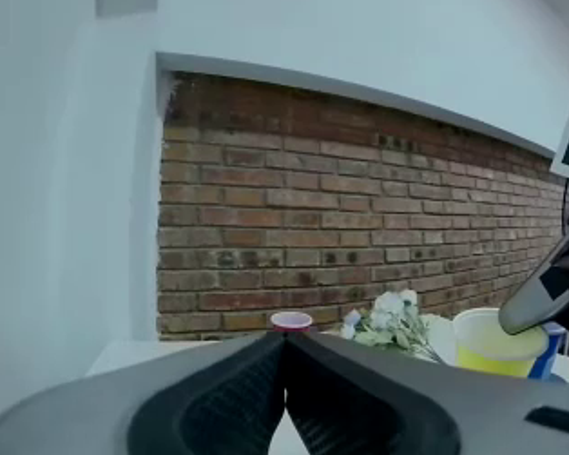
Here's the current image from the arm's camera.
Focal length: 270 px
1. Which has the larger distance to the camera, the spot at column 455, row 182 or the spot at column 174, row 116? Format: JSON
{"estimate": "spot at column 455, row 182"}
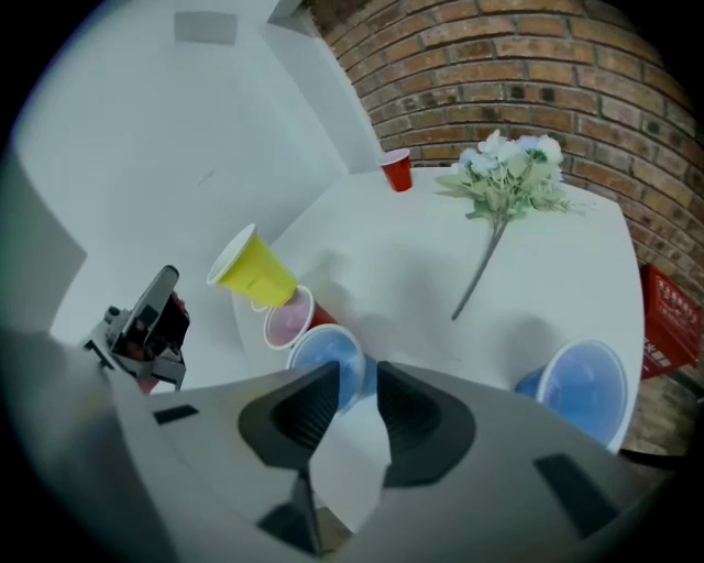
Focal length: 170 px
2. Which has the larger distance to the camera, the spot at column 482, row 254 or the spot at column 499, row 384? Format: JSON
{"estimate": "spot at column 482, row 254"}
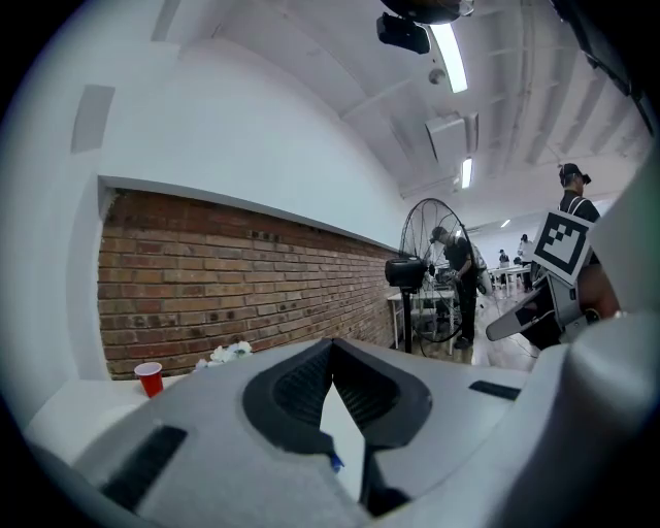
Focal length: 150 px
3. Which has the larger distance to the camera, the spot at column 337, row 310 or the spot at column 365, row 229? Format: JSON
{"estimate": "spot at column 365, row 229"}
